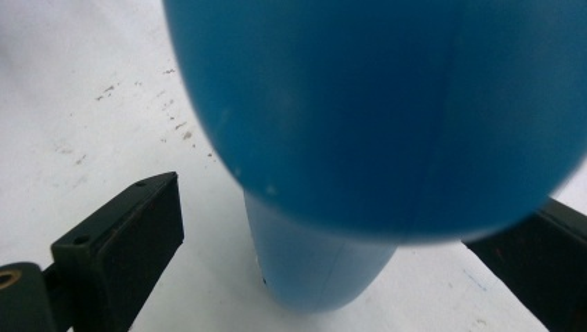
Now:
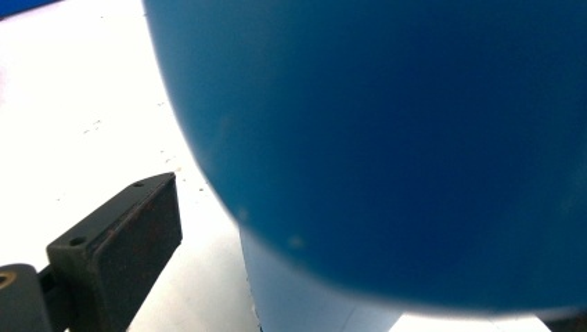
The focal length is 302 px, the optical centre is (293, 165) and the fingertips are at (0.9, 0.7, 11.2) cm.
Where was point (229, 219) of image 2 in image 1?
[229, 177]
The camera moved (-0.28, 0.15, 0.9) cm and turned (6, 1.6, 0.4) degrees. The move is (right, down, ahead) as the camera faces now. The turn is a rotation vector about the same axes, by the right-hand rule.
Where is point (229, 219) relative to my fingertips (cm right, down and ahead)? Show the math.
Match in image 1: (229, 177)
Lens distortion: small
Corrected for the turn = (229, 177) rotated by (-6, -1.6, -0.4) degrees = (220, 210)
Parallax in x = 220 − 229 = -9 px, too small to triangulate
Estimated depth ≈ 17.3 cm
Right of the camera = (x − centre x) × depth ÷ focal length = (229 − 293) × 17.3 ÷ 302 = -3.7 cm
Down from the camera = (y − centre y) × depth ÷ focal length = (219 − 165) × 17.3 ÷ 302 = 3.1 cm
Offset = (right, down, depth) − fingertips = (-3.7, 3.1, 17.3) − (0.9, 0.7, 11.2) = (-4.6, 2.4, 6.1) cm
Between the fingers? no
